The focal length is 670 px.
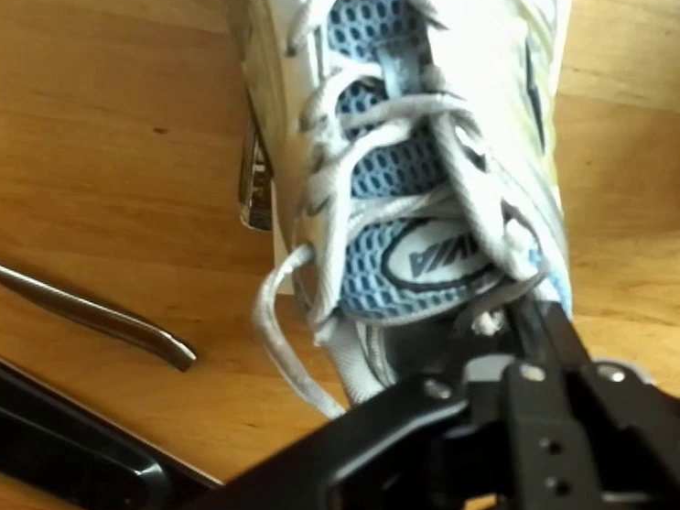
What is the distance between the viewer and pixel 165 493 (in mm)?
376

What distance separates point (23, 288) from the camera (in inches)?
13.37

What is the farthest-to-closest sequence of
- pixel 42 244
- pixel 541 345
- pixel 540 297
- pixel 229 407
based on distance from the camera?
pixel 229 407
pixel 42 244
pixel 540 297
pixel 541 345

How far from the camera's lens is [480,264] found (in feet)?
0.544

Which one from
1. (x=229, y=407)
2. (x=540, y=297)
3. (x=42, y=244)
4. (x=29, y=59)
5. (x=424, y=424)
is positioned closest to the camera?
(x=424, y=424)

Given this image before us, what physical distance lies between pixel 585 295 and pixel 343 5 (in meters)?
0.235

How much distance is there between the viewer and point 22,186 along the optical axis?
0.321m

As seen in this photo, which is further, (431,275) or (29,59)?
(29,59)

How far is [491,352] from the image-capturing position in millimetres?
153

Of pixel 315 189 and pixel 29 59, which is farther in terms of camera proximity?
pixel 29 59

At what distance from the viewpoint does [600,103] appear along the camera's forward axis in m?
0.291

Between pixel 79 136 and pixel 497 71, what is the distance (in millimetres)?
208

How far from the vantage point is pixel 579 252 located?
12.89 inches

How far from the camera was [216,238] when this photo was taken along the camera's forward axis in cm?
33.0

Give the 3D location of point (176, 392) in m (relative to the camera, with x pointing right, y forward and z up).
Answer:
(-0.089, 0.377, -0.075)

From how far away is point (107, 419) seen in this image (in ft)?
1.246

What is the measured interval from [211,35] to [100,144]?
0.071 meters

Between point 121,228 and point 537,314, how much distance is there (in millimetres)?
233

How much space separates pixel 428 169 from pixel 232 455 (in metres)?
0.287

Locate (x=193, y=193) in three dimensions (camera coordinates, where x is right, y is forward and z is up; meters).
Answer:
(-0.067, 0.319, 0.028)

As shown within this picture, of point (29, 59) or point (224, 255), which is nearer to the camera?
point (29, 59)

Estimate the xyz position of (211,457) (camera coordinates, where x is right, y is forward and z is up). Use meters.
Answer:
(-0.074, 0.399, -0.119)

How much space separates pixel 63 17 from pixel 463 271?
0.685ft
